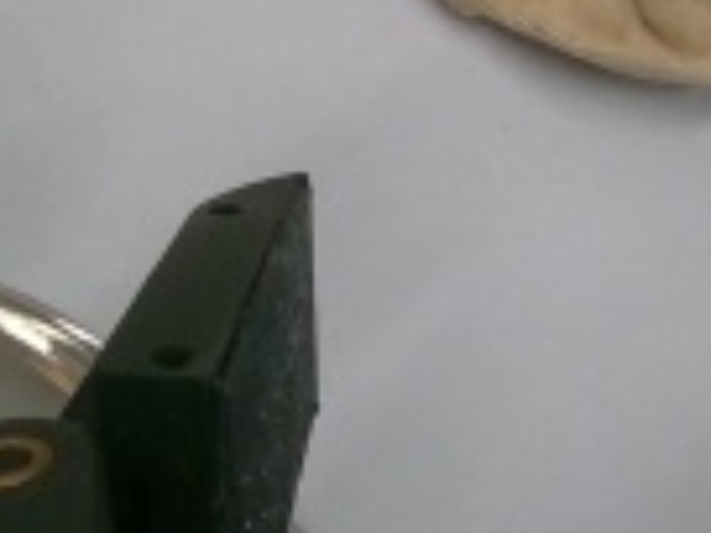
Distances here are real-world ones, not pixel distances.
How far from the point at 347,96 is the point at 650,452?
73 millimetres

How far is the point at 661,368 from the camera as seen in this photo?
17.5 centimetres

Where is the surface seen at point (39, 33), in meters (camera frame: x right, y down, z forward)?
(-0.046, -0.034, 0.172)

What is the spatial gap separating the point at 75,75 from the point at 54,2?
1.3cm

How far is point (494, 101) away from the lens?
187mm

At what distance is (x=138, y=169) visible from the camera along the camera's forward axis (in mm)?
168

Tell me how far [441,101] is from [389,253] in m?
0.029

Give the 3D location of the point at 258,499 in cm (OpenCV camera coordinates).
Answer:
(-0.7, 1.7, 8.5)

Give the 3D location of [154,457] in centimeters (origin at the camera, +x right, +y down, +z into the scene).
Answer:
(-1.3, 1.2, 7.5)

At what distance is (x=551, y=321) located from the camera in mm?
174

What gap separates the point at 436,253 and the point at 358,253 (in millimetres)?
12

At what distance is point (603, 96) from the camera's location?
192 millimetres

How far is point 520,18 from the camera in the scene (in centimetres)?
18.7

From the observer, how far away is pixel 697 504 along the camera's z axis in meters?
0.168

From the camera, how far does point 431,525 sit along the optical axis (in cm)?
15.8

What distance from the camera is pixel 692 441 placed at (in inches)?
6.78

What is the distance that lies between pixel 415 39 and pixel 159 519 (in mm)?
127
